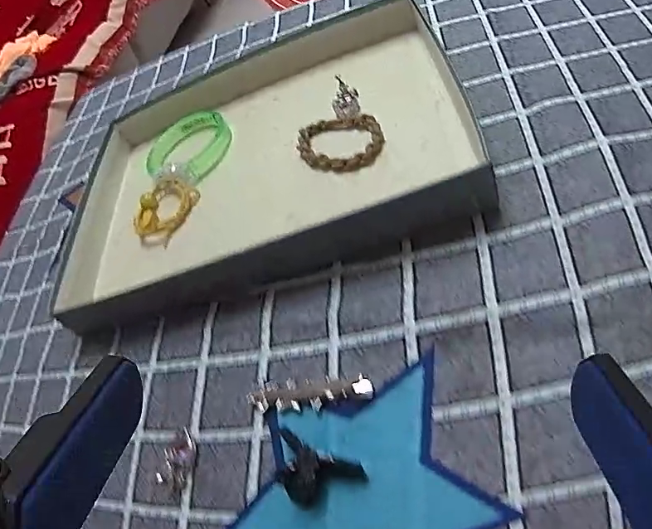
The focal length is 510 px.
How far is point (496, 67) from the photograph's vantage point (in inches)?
12.36

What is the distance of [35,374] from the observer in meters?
0.333

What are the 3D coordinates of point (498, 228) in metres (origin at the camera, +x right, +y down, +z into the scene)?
(0.087, -0.017, 0.248)

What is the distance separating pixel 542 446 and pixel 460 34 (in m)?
0.301

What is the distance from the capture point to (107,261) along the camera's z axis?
0.366 meters

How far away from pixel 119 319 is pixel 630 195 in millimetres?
306

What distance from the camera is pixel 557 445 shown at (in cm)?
18.0

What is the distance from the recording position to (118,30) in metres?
1.333

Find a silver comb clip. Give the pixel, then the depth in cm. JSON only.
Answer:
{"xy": [311, 392], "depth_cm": 23.7}

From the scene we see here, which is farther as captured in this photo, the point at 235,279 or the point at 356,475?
the point at 235,279

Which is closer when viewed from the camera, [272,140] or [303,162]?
[303,162]

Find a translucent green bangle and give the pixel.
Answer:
[195,143]

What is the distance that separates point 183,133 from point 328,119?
0.142 m

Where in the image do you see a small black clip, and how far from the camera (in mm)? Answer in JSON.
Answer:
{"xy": [315, 471], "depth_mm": 202}

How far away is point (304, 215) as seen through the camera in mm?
304

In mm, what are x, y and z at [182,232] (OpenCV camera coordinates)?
(-99, -21, 342)

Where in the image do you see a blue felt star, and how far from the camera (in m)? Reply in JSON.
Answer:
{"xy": [369, 512], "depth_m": 0.197}

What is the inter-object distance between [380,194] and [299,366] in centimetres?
10.8

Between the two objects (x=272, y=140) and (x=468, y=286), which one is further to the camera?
(x=272, y=140)

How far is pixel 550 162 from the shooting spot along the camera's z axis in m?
0.254

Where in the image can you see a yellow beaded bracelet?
[162,210]

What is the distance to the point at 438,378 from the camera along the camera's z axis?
0.218m

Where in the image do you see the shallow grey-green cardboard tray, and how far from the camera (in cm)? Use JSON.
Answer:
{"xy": [286, 268], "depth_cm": 27.7}
